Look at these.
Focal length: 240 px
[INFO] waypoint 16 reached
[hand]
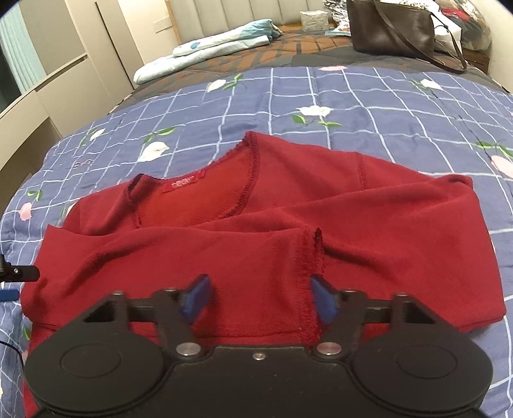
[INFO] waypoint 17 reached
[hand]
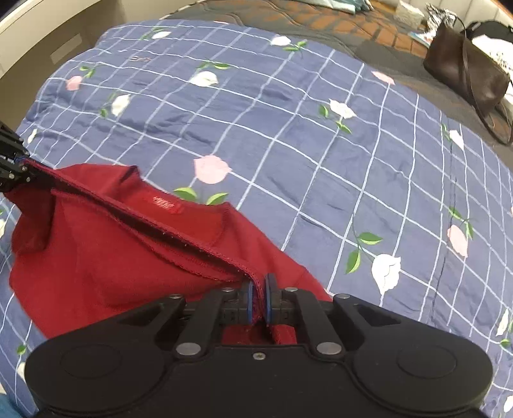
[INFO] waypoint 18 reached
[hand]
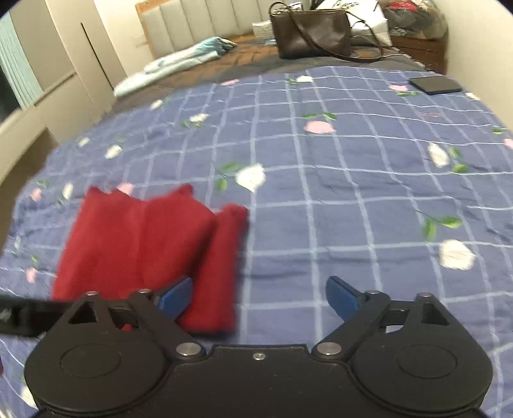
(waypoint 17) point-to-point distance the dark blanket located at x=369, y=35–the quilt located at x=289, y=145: 0.68m
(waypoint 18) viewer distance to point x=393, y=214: 0.25m
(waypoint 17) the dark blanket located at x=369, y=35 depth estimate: 0.57m
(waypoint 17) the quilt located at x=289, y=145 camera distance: 0.31m
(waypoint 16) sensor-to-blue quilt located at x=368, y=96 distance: 0.30m
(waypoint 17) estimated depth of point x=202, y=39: 0.41m
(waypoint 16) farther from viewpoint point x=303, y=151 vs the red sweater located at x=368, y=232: point x=303, y=151
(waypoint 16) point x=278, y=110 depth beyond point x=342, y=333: 0.25m
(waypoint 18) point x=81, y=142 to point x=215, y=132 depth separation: 0.21m
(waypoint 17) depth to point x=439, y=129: 0.35m
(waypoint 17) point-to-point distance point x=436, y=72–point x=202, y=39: 0.69m
